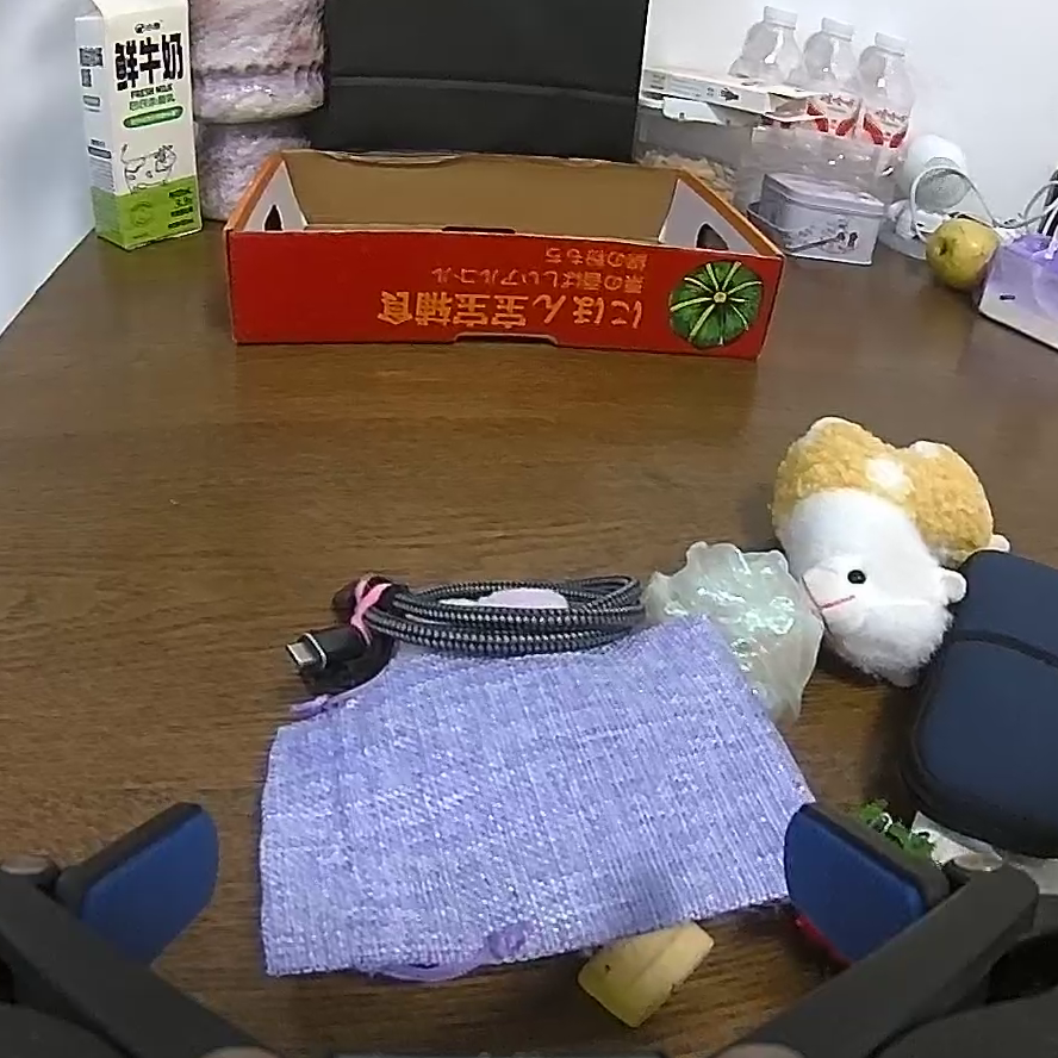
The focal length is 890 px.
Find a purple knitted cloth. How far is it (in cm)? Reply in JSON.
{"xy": [456, 816], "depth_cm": 22.1}
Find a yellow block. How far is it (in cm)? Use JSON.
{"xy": [628, 977], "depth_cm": 21.2}
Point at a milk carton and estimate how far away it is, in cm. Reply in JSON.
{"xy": [132, 36], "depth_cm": 53.2}
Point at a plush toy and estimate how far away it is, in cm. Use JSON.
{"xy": [873, 526], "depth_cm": 31.4}
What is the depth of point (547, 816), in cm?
21.5
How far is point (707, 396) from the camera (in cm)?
48.9
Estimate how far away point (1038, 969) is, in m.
0.08
